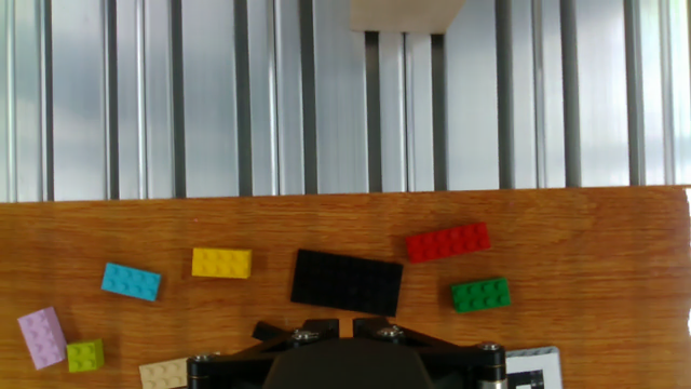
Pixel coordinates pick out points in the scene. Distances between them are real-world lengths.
how far pixel column 461, row 198 from pixel column 586, row 141
Reply in plain English.
=> Taking depth into account, pixel column 461, row 198 and pixel column 586, row 141 are 8 centimeters apart.
Guess how far pixel column 476, row 237 is from the lens. Reply in plain English.
=> From the lens, pixel column 476, row 237 is about 29 centimeters away.
Distance from camera to pixel column 36, row 178: does it exceed 10 centimeters? (yes/no)
=> yes
